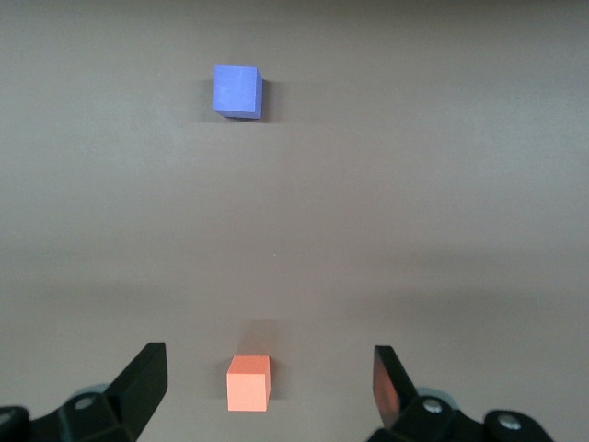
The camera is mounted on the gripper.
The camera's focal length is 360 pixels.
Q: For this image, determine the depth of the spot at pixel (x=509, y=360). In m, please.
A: It's 0.587 meters away.
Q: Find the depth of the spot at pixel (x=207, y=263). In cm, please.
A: That's 58.1 centimeters.
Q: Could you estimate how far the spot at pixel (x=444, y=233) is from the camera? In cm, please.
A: It's 56.2 centimeters away.
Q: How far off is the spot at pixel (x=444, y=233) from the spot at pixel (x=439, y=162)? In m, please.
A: Approximately 0.112 meters.
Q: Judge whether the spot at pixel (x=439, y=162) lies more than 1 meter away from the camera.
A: no
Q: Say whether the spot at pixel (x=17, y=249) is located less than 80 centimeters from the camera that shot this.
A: yes
